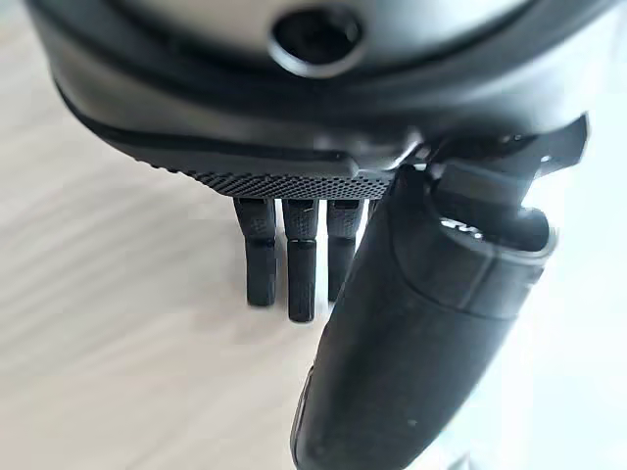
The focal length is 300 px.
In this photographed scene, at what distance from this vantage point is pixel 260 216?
135 mm

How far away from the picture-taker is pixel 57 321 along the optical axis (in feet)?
0.453

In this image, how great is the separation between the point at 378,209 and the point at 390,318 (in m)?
0.023

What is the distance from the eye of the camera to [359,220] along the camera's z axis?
142 mm

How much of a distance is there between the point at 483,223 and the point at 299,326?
0.133 metres

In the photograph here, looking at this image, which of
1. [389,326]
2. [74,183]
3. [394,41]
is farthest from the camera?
[74,183]

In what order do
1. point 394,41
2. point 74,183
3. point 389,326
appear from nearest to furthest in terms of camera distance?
point 394,41
point 389,326
point 74,183

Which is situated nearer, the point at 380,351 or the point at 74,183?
the point at 380,351

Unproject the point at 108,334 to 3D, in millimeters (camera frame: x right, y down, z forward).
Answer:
(-106, 43, 144)

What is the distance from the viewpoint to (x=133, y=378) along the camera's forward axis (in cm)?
15.0

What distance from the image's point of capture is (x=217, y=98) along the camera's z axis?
0.048 m

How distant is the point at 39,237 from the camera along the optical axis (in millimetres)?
132

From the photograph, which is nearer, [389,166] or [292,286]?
[389,166]

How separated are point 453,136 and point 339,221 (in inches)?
3.52

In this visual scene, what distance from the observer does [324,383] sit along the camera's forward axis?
0.252ft

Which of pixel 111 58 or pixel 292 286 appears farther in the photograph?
pixel 292 286

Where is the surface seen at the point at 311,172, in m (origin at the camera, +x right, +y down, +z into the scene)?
(-0.004, -0.016, 0.065)

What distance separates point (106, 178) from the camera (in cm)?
13.4

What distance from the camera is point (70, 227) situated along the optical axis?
0.134 m

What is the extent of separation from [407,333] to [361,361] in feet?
0.044

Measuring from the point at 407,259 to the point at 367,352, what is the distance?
0.077 feet

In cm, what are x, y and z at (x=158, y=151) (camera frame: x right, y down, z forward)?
(-3.4, -1.9, 6.0)

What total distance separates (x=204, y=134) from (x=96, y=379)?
0.507 ft
